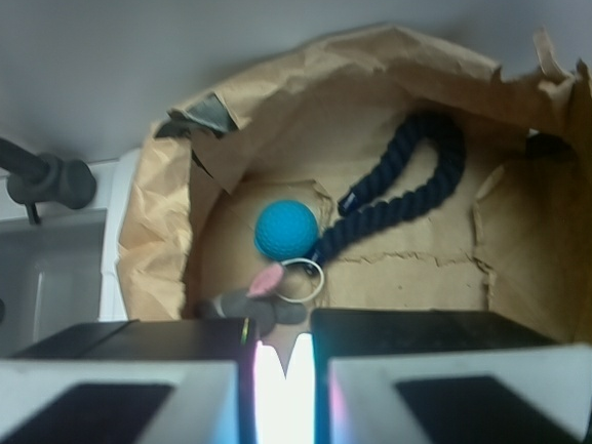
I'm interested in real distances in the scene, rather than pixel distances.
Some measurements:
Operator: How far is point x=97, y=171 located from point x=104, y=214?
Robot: Roughly 4.3 cm
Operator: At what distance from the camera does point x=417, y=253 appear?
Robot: Roughly 23.3 cm
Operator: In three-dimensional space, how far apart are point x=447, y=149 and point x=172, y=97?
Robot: Roughly 18.7 cm
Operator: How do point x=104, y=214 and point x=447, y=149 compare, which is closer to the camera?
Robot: Point x=447, y=149
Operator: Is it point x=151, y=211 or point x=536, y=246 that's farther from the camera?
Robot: Point x=536, y=246
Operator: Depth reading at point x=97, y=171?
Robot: Roughly 29.0 cm
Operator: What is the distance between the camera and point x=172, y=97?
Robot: Roughly 22.0 cm
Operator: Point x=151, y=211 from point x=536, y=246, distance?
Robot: Roughly 23.4 cm
